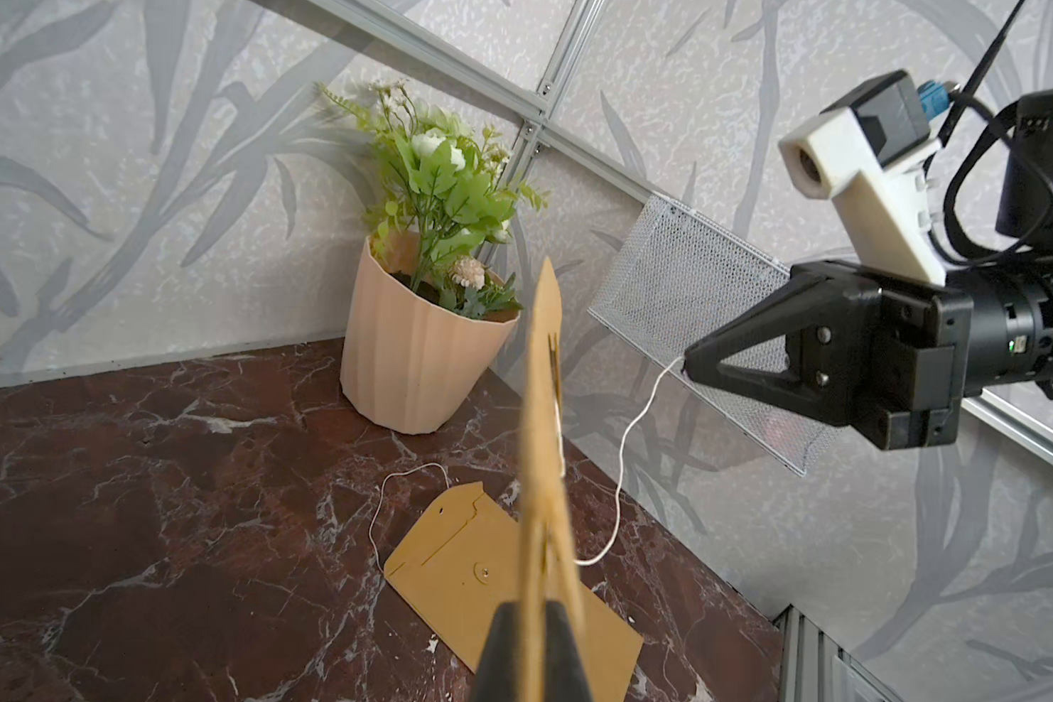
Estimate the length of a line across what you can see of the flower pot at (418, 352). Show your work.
Physical span ≈ 15.9 cm
Opposite edges: (349, 320), (472, 385)
Span in the image = √((472 - 349)² + (385 - 320)²) = 139 px
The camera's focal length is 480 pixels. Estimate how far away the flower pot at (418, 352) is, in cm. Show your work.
Depth = focal length · physical span / span in the image = 480 · 15.9 / 139 = 54.9 cm
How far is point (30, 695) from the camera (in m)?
0.28
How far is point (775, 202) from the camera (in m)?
0.66
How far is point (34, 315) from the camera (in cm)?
43.4
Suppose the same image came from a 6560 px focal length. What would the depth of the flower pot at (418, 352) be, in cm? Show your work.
Depth = focal length · physical span / span in the image = 6560 · 15.9 / 139 = 750.4 cm
